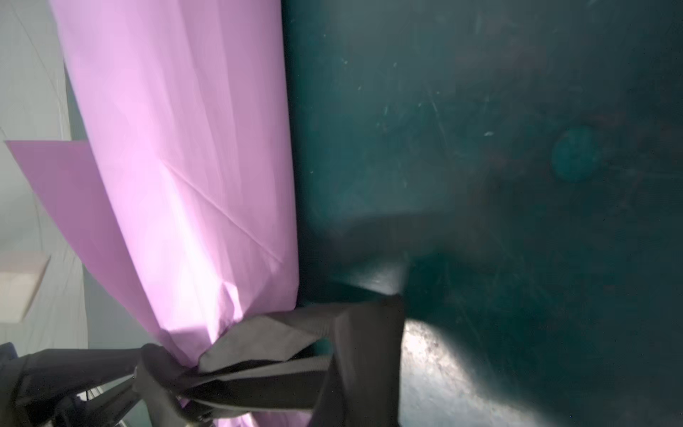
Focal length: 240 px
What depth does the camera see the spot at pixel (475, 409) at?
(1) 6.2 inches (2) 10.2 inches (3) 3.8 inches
3
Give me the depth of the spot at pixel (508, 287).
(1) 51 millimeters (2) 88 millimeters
2
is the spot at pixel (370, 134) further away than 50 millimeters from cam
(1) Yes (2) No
1
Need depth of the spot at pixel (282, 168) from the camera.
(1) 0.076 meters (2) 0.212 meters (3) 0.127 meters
3
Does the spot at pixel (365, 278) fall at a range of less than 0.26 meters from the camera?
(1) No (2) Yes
2
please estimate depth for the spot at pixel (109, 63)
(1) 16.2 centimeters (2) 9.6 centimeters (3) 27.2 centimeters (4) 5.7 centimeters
2
